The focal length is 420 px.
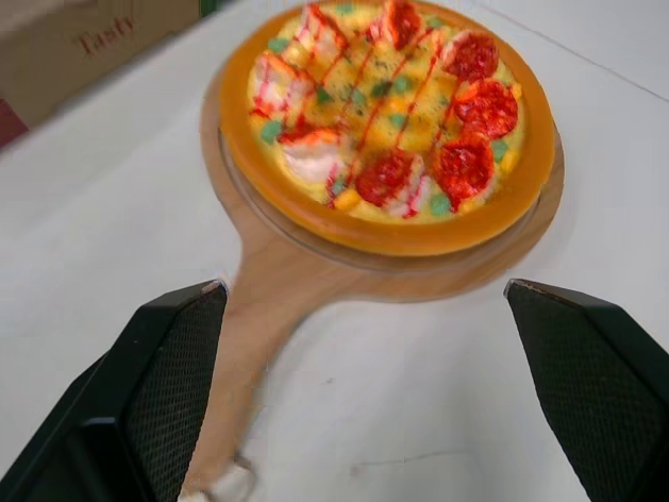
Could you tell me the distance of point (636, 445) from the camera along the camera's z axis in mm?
60

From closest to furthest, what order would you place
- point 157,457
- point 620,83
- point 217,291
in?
point 157,457 < point 217,291 < point 620,83

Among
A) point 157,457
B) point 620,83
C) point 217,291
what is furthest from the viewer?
point 620,83

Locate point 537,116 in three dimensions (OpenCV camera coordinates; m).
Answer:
(0.098, -0.065, 0.201)

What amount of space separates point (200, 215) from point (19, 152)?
10.7cm

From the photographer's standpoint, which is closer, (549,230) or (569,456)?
(569,456)

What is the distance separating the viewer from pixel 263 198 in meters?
0.195

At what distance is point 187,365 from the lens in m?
0.076

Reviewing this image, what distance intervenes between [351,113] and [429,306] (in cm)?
9.7

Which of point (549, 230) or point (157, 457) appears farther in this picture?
point (549, 230)

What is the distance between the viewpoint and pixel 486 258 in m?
0.198

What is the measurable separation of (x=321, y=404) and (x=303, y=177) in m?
0.097

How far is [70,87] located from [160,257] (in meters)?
0.124

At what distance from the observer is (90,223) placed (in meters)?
0.205

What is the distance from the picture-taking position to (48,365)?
0.578ft

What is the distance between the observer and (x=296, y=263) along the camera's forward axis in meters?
0.186

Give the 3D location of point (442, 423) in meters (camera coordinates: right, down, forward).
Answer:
(0.047, 0.075, 0.179)

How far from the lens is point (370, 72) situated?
20.4 centimetres

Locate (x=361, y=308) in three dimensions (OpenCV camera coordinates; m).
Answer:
(0.012, 0.027, 0.193)

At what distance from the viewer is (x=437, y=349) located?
18.9cm

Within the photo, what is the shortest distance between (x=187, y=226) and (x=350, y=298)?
87 mm

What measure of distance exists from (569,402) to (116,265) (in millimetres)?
190

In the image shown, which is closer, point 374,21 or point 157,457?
point 157,457
